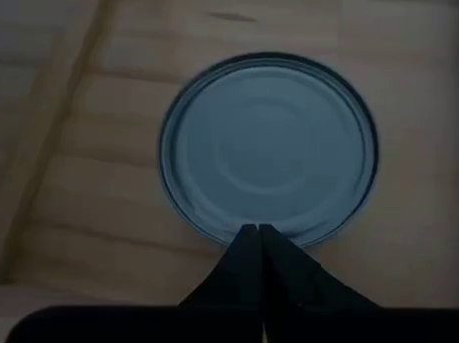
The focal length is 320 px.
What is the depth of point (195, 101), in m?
0.130
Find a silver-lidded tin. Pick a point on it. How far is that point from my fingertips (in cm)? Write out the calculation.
Where the fingertips would meet: pixel (260, 235), depth: about 10.9 cm
Silver-lidded tin: pixel (267, 149), depth: about 12.5 cm
Forward = object depth - fingertip depth = 12.5 - 10.9 = 1.6 cm
Right of the fingertips: about 0.4 cm
Down from the fingertips: about -3.1 cm
Distance = sqrt(forward^2 + right^2 + down^2) = sqrt(1.6^2 + 0.4^2 + (-3.1)^2) = 3.5 cm
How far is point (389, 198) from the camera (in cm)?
14.4
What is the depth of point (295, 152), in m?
0.124
